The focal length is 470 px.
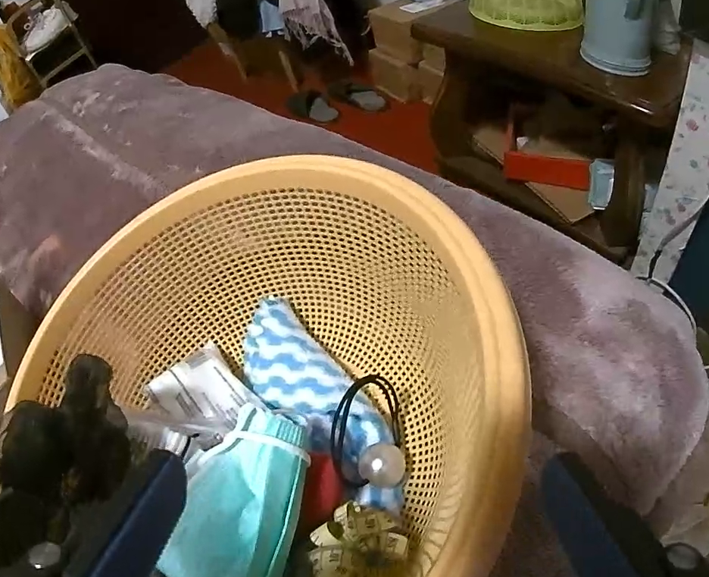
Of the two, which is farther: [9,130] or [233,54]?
[233,54]

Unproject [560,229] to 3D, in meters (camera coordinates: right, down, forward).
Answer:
(0.435, -0.133, 0.917)

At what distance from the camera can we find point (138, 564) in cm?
7.5

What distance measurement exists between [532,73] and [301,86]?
1090mm

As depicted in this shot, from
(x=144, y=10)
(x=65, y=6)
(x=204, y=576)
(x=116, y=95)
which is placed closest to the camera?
(x=204, y=576)

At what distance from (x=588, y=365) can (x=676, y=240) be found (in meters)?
0.602

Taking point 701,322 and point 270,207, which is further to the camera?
point 701,322

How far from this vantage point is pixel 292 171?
0.784 ft

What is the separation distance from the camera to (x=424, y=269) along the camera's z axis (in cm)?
20.5

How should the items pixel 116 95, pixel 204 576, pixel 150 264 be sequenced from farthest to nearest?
pixel 116 95 → pixel 150 264 → pixel 204 576

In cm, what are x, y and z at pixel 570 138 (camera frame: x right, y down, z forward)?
(47.9, -34.7, 93.2)

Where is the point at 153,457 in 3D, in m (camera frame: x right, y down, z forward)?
(-0.049, 0.040, 0.099)

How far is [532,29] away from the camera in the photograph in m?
0.749

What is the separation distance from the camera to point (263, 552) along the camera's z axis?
0.161 m

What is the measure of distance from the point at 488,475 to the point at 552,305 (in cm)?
20.4

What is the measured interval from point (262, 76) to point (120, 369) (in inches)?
68.03

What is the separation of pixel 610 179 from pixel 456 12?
0.467 meters

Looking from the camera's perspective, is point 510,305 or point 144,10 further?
point 144,10

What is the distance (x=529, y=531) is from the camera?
0.208 metres

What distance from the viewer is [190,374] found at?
0.267 m

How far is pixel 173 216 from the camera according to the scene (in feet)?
0.878

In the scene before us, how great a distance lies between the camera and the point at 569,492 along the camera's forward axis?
8.8 cm

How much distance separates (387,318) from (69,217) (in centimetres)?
44.8
